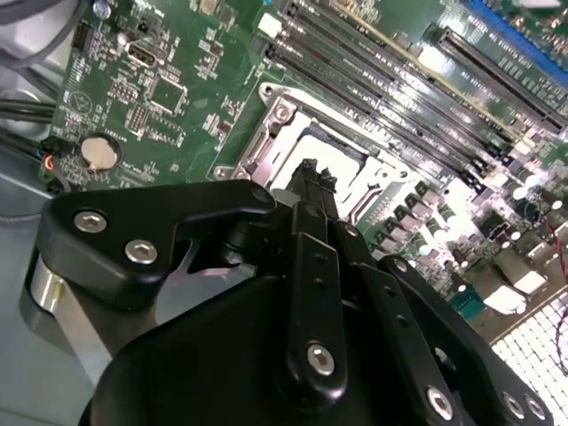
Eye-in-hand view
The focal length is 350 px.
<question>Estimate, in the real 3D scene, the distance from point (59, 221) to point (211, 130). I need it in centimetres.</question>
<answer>approx 13.9 cm</answer>
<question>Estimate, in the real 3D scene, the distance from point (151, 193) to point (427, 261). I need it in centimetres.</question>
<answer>approx 21.0 cm</answer>
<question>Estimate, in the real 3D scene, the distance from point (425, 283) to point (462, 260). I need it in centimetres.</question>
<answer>approx 13.8 cm</answer>
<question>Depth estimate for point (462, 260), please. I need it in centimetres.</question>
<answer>Estimated at 23.2 cm.</answer>
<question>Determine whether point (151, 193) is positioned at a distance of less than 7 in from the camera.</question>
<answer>Yes.</answer>
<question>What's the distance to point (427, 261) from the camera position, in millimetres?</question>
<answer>I'd say 246 mm.</answer>
